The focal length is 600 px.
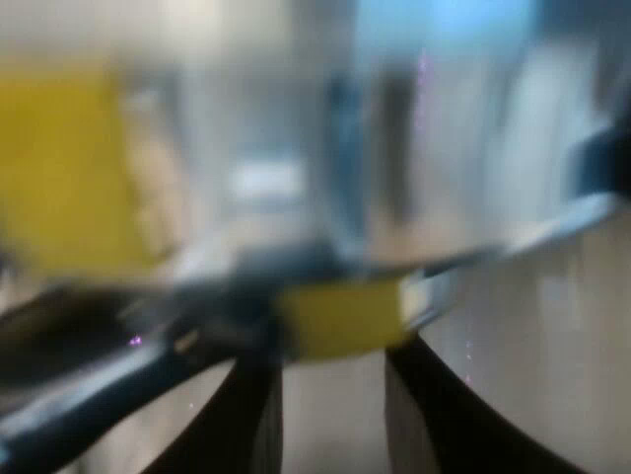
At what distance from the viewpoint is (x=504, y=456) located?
6.9 centimetres

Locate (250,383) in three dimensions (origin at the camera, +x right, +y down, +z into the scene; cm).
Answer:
(-1.1, 2.1, 9.2)

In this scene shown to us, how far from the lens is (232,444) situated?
0.251 ft

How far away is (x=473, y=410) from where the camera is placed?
0.260ft

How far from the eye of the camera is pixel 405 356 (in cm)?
9.5

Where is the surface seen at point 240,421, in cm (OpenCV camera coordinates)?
(-1.1, 2.3, 8.2)

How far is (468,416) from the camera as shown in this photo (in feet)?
0.256

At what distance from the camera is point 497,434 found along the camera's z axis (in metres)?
0.074

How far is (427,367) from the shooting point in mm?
91

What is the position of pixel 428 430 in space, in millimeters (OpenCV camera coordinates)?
(13, 23, 77)

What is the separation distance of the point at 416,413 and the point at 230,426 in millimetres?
25

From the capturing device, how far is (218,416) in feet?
0.273

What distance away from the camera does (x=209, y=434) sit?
79mm
